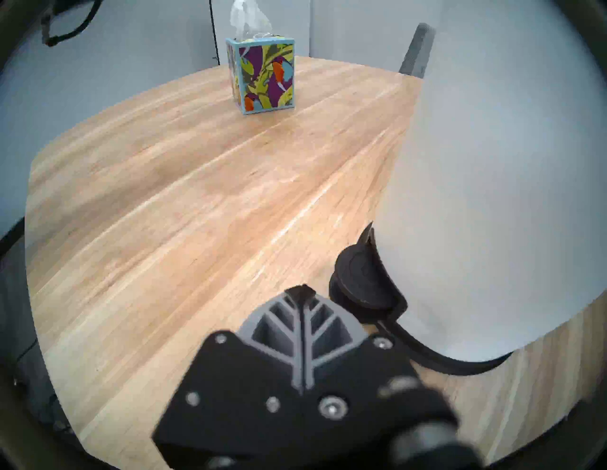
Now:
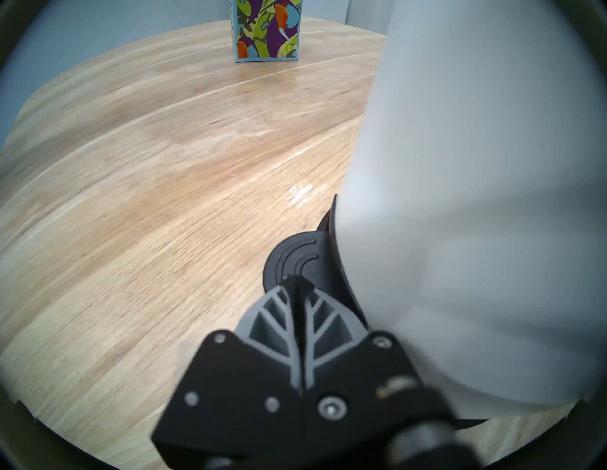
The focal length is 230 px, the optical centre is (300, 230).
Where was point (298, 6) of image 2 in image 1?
[291, 61]
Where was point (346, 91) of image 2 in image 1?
[342, 130]
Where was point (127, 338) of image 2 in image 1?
hidden
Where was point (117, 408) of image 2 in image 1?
hidden
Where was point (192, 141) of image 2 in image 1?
[242, 192]
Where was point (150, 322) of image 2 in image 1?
hidden
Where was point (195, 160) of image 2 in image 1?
[252, 207]
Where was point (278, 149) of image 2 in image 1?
[309, 189]
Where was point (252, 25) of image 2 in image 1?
[256, 82]
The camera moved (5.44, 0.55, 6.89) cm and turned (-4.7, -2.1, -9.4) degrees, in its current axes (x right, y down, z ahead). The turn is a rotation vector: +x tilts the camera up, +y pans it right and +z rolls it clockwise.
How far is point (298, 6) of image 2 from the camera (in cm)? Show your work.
In image 1: (291, 61)
Lens distortion: too large to triangulate
Depth by eye ≈ 30.1 cm
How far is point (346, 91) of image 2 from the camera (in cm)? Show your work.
In image 1: (342, 130)
Lens distortion: too large to triangulate
Depth by eye ≈ 31.5 cm
